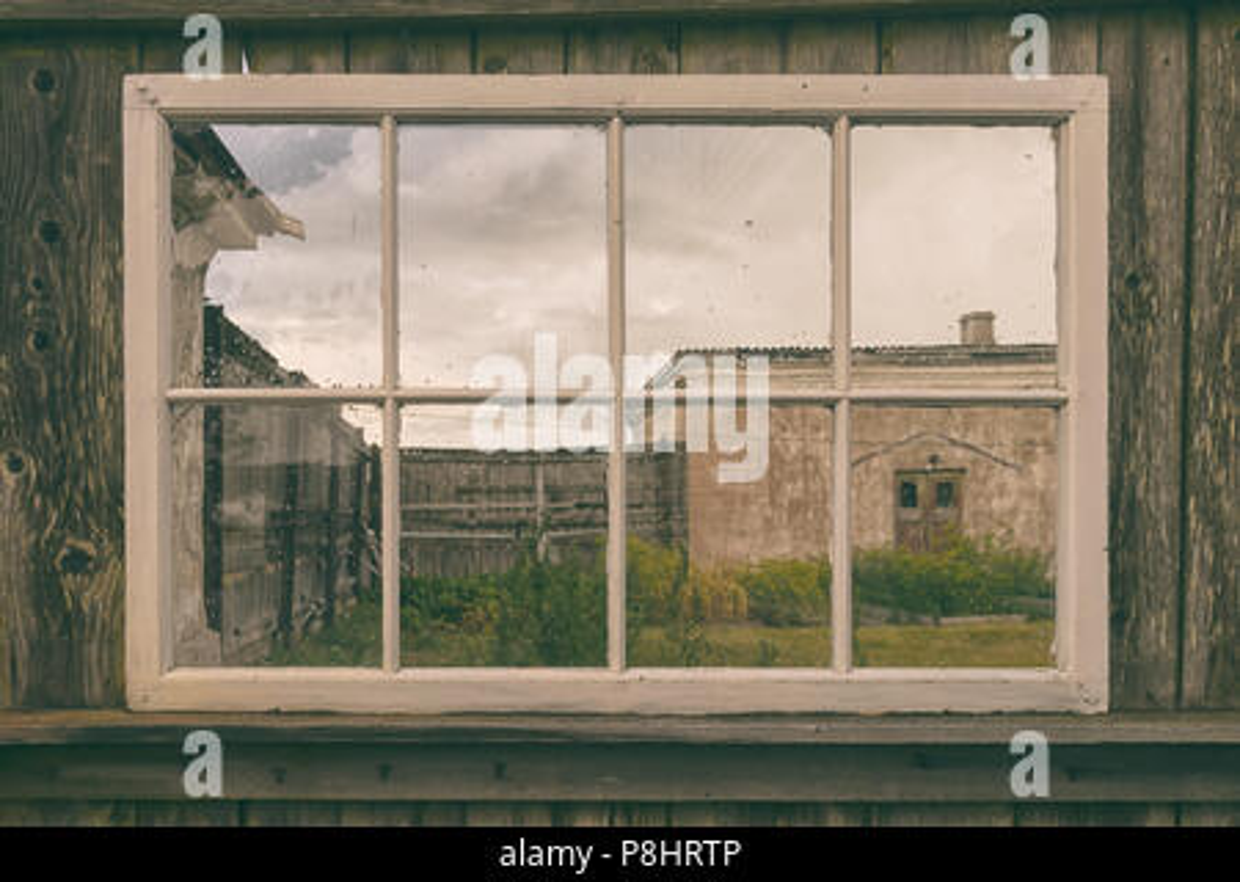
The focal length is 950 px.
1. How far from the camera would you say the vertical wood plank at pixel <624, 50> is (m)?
1.181
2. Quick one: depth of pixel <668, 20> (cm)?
117.9
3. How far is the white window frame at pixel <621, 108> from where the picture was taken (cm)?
117.1
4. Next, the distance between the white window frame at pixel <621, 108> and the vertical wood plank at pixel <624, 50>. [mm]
76
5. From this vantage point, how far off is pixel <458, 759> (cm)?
116.8
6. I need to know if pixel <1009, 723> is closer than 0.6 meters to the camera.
No.
